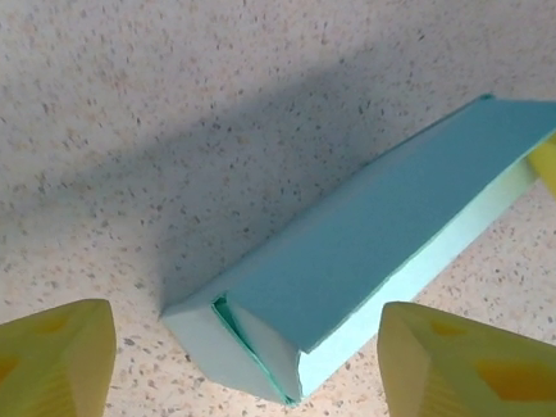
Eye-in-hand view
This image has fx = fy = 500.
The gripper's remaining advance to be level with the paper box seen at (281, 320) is 3.2 cm.
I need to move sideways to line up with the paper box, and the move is 1.0 cm right.
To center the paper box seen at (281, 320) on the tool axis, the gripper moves 1.0 cm right and 3.2 cm down.
